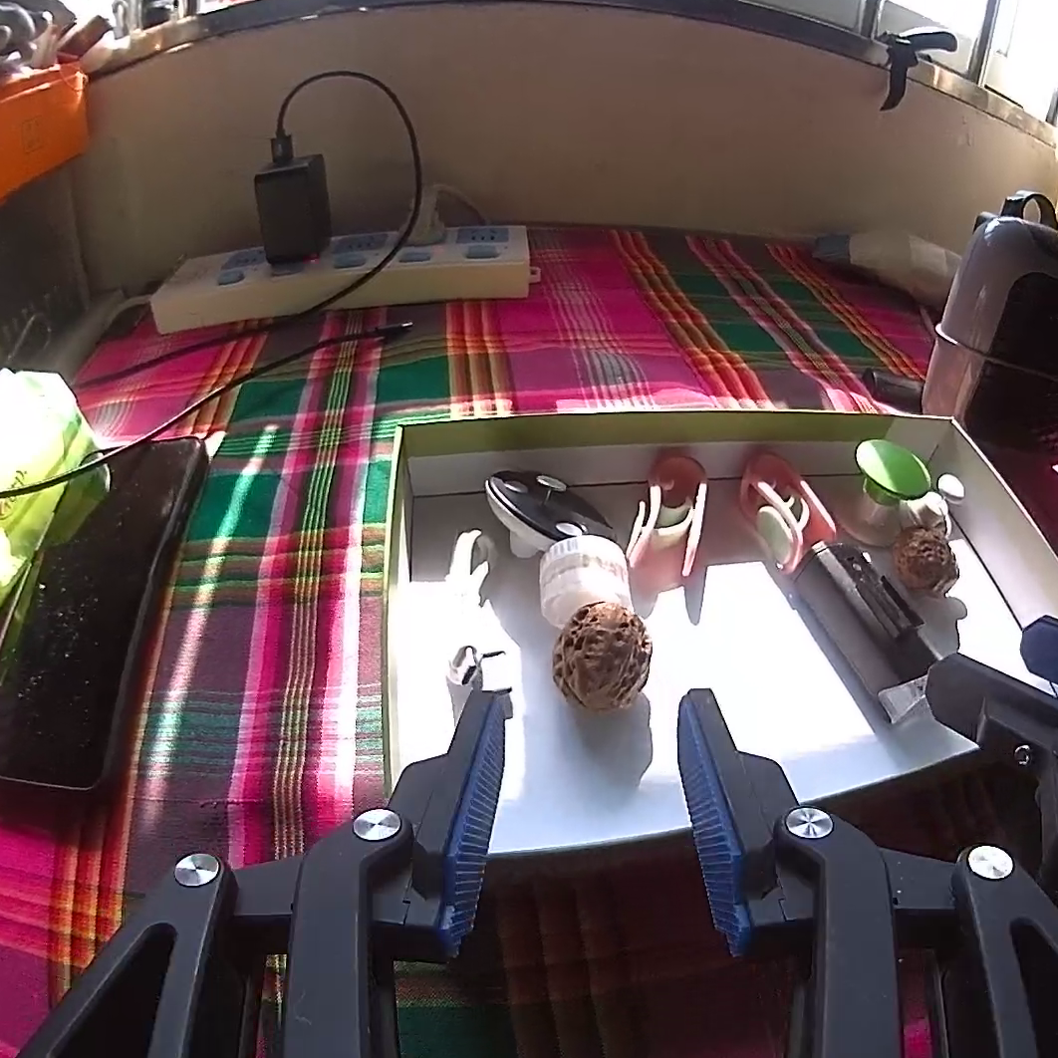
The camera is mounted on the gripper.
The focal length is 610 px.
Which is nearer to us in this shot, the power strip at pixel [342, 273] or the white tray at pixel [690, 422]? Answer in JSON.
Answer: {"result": "white tray"}
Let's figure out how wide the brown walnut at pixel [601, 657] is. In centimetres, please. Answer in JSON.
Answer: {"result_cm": 2.7}
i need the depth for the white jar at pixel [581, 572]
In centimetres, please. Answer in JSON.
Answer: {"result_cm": 18.0}
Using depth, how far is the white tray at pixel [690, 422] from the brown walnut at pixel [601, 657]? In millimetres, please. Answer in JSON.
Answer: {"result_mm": 106}
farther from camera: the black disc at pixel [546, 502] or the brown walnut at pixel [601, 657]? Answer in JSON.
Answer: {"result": "black disc"}
